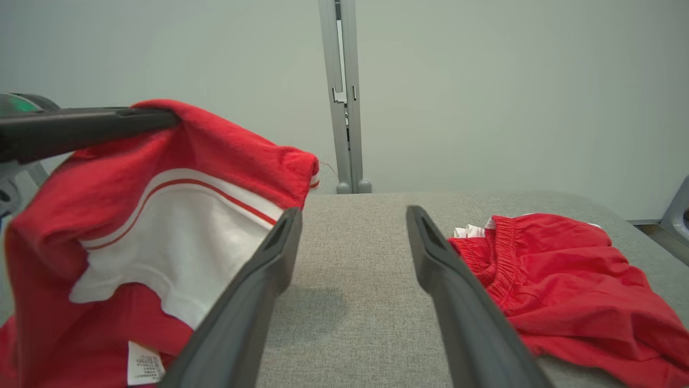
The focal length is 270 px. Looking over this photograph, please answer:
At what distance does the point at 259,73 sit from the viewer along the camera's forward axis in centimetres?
60.7

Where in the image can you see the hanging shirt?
(177, 216)

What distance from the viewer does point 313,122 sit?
0.659 m

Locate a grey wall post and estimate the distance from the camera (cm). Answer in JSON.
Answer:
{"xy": [345, 91], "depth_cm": 62.4}

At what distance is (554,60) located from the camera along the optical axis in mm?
528

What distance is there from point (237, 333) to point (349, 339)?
184 millimetres

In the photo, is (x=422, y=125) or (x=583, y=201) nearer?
(x=583, y=201)

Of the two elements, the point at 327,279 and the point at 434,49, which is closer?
the point at 327,279

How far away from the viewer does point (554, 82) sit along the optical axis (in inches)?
21.61

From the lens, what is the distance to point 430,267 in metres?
0.080

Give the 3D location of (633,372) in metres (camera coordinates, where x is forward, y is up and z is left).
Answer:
(0.167, -0.125, -0.199)

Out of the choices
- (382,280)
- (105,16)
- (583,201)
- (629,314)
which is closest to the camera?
(629,314)

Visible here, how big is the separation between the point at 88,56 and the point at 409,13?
0.744 meters

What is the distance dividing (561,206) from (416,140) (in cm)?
34.9

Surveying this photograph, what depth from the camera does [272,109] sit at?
647 mm

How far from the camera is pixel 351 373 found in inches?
7.73

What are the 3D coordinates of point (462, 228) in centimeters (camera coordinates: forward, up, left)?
(32.2, -4.5, -14.3)

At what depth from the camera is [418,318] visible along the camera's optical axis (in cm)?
23.1

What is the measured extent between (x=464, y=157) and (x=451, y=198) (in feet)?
0.997
